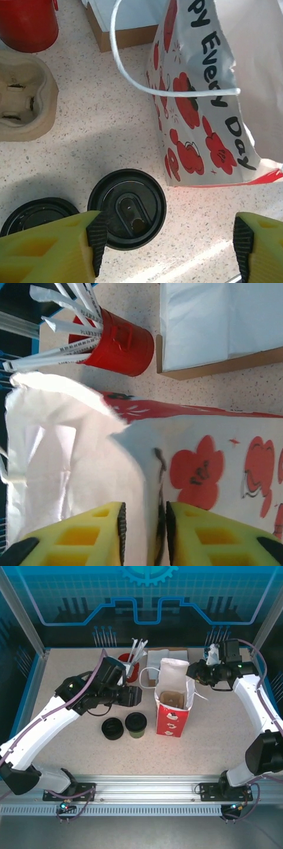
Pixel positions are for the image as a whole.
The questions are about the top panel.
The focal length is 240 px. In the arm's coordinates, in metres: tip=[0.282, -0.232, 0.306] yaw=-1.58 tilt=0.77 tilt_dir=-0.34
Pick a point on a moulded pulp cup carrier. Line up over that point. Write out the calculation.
Moulded pulp cup carrier: pixel (10, 103)
Where the gripper would land: (119, 205)
Error right in the image ≈ -0.146 m
Error up in the image ≈ 0.129 m
Image right, in the arm's axes = (cos(yaw), sin(yaw)) = (cos(-1.58), sin(-1.58)) = (-0.009, -1.000)
Image up, in the arm's axes = (-sin(yaw), cos(yaw)) = (1.000, -0.009)
Move = error right · image right + error up · image up = -0.146 · (-0.009, -1.000) + 0.129 · (1.000, -0.009) = (0.130, 0.145) m
Target = tip + move = (0.282, -0.232) + (0.130, 0.145) = (0.412, -0.087) m
Distance to move = √(0.130² + 0.145²) = 0.195 m
Lined up before the move (within 0.02 m)? 0.195 ≥ 0.02, so no
